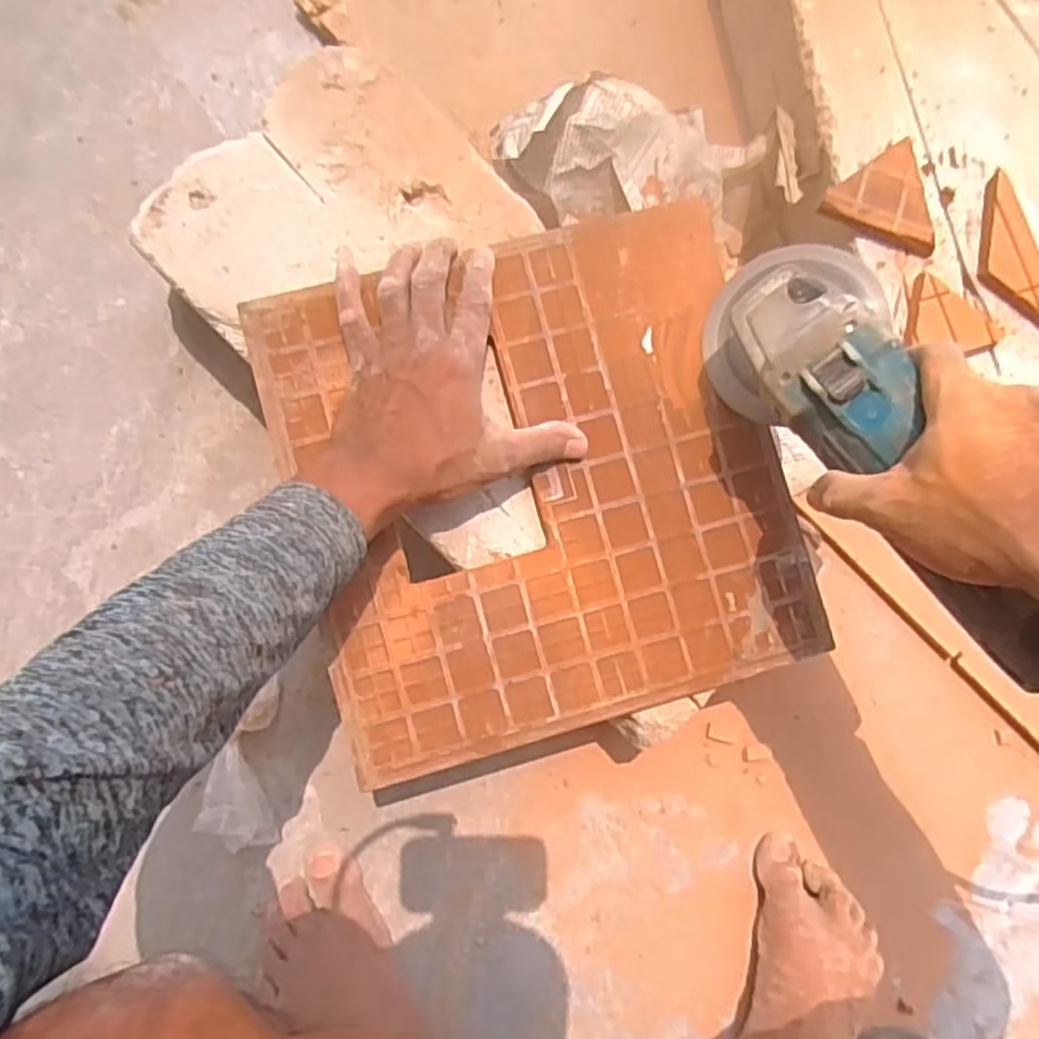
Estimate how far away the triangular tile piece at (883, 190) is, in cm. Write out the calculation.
Edge pixels: (906, 137), (906, 251)
Real size: about 7.5 cm
Size in the image = 251 - 137 = 114 px
Focal length: about 750 px
Distance from the camera = focal length * real size / size in the image = 750 * 7.5 / 114 = 49.3 cm
